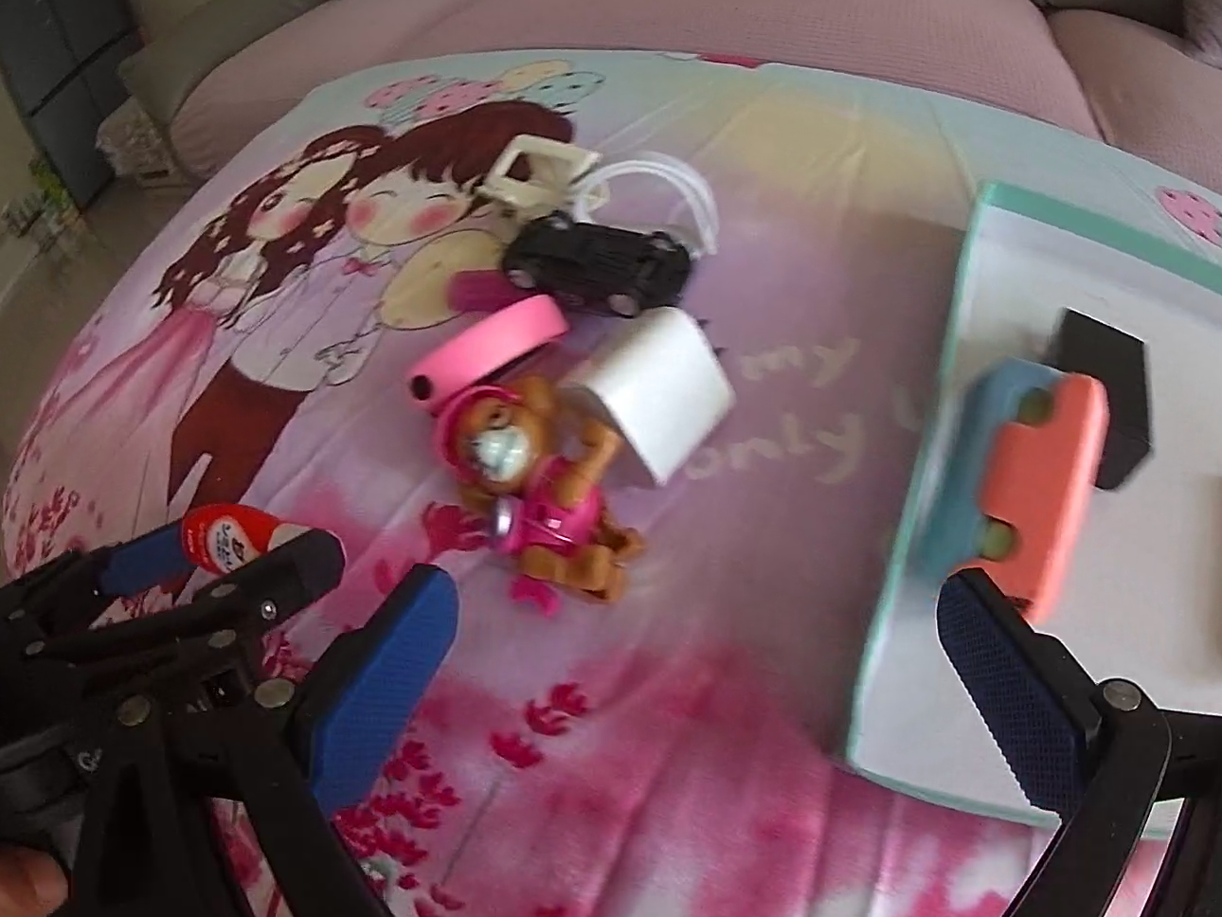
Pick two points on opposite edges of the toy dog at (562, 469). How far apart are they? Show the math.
True span: about 4.7 cm
Endpoints: (493, 544), (604, 424)
Span in the image = sqrt((604 - 493)^2 + (544 - 424)^2) = 163 px
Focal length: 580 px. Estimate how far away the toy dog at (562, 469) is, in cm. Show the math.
Distance = focal length * true span / span in the image = 580 * 4.7 / 163 = 16.7 cm
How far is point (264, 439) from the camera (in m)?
0.208
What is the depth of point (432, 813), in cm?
12.7
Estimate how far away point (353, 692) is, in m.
0.066
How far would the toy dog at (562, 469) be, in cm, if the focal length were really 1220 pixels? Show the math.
Distance = focal length * true span / span in the image = 1220 * 4.7 / 163 = 35.2 cm
